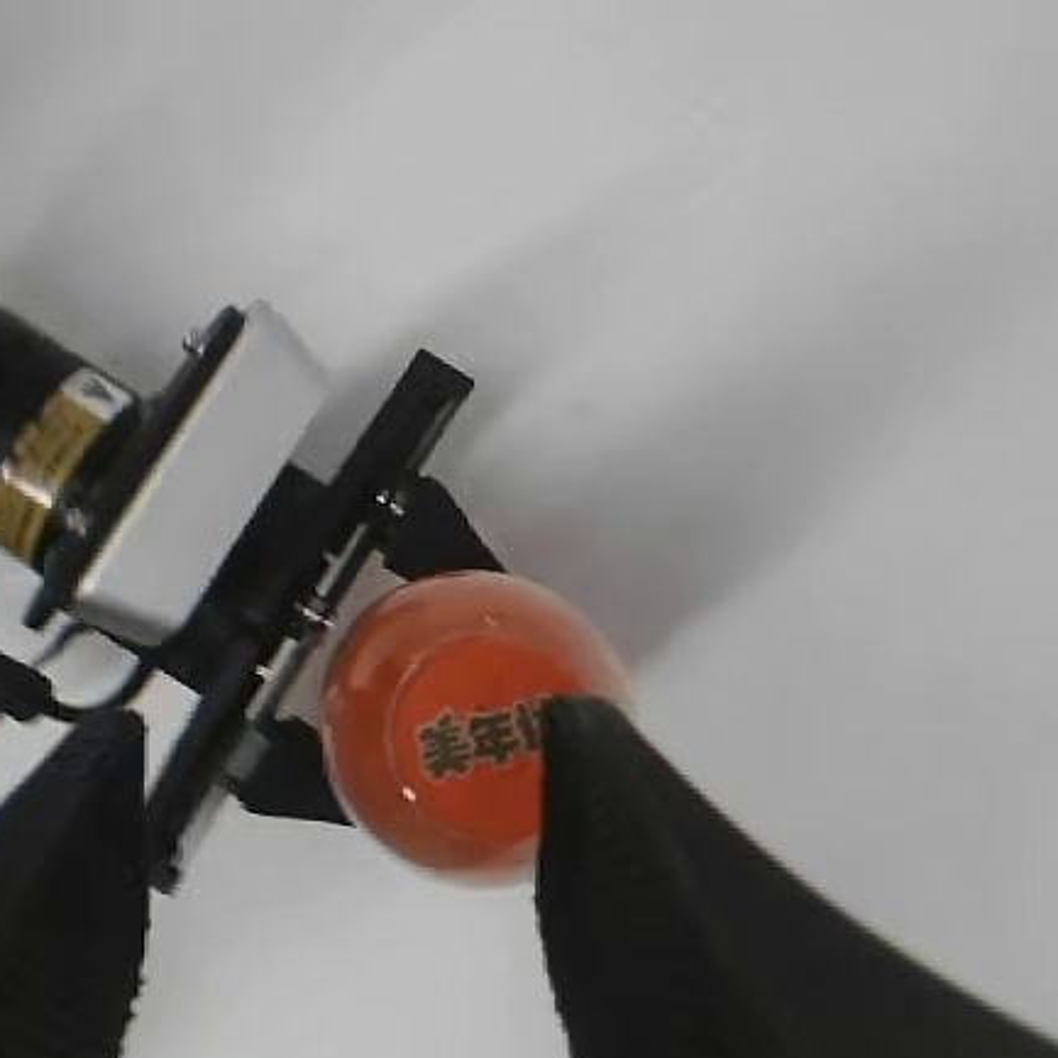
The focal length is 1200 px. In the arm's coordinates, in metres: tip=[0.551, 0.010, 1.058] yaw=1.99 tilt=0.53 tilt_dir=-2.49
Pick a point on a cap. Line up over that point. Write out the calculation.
Cap: at (460, 729)
Spot straight below the gripper: (392, 746)
Offset right in the image ≈ 0.010 m
Offset up in the image ≈ 0.003 m
Image right, in the arm's axes = (cos(yaw), sin(yaw)) = (cos(1.99), sin(1.99)) = (-0.407, 0.913)
Image up, in the arm's axes = (-sin(yaw), cos(yaw)) = (-0.913, -0.407)
Move = offset right × image right + offset up × image up = 0.010 × (-0.407, 0.913) + 0.003 × (-0.913, -0.407) = (-0.007, 0.008) m
New position = tip + move = (0.551, 0.010) + (-0.007, 0.008) = (0.544, 0.018) m
Length of the move = √((-0.007)² + 0.008²) = 0.011 m
Lined up before moving (within 0.02 m)? 0.011 < 0.02, so yes
